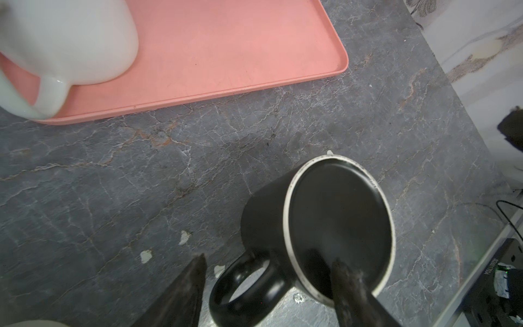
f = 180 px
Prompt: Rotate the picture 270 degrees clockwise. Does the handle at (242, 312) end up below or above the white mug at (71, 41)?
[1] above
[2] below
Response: [1] above

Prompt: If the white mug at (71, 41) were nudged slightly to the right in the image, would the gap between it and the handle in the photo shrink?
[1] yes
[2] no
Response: [1] yes

